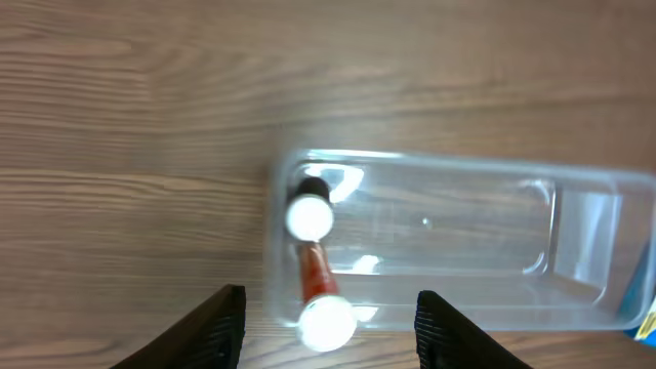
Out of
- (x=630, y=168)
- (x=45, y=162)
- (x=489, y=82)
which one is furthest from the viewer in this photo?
(x=630, y=168)

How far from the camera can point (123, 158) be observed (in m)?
0.309

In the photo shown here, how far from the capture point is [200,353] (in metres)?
0.066

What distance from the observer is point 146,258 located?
1.041 ft

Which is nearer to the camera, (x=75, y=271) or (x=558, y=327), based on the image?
(x=75, y=271)

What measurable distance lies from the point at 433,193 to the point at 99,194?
1.070 feet

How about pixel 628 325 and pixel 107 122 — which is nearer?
pixel 107 122

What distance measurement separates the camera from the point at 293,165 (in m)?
0.330

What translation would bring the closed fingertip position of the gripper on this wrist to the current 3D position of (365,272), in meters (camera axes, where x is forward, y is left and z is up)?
(0.251, -0.038, -0.056)

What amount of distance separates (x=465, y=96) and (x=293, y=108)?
0.593ft

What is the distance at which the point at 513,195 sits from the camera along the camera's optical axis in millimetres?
363

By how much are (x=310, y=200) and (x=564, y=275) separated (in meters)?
0.337

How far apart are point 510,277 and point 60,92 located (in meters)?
0.489

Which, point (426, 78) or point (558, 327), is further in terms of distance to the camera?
point (558, 327)

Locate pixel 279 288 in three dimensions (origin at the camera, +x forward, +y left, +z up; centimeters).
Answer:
(33.6, 5.1, -10.4)

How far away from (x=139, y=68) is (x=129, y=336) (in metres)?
0.257

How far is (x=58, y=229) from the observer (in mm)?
306

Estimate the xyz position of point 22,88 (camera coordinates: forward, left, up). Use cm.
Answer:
(29.5, 27.5, 8.7)

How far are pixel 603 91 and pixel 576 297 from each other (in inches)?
9.32

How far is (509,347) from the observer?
0.375 m

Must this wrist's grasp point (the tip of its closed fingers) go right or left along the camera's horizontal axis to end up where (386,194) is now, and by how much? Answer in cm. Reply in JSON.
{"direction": "right", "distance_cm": 6.0}

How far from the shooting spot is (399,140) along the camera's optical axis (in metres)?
0.343

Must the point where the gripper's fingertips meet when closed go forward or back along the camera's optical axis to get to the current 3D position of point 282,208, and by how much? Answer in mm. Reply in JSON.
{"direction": "forward", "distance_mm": 236}

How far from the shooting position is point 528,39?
354 mm

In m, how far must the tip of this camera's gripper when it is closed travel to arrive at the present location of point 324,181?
0.240

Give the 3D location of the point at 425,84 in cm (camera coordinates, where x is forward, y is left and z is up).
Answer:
(34.2, -9.9, 10.4)

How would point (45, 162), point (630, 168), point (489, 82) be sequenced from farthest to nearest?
point (630, 168), point (489, 82), point (45, 162)
